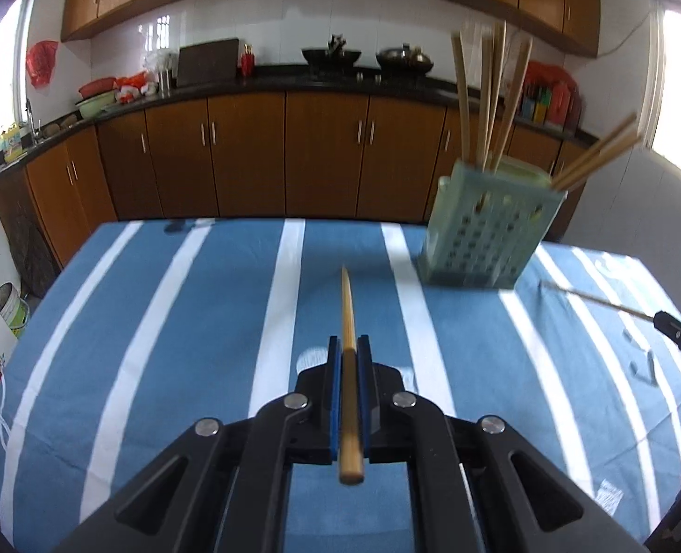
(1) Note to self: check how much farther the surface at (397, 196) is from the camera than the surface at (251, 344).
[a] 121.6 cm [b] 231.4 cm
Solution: [a] 121.6 cm
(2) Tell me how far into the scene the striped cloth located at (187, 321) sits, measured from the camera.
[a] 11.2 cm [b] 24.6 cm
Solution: [b] 24.6 cm
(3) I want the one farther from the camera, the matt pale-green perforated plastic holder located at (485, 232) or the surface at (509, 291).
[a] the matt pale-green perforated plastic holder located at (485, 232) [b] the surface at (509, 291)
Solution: [b] the surface at (509, 291)
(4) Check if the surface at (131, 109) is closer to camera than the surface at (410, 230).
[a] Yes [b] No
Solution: [b] No
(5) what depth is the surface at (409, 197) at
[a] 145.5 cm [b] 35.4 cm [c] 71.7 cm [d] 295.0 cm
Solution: [a] 145.5 cm
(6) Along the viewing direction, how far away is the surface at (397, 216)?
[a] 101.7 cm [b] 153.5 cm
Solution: [b] 153.5 cm
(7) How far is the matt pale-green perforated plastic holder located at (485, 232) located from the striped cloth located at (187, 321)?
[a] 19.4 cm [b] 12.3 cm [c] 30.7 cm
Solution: [c] 30.7 cm
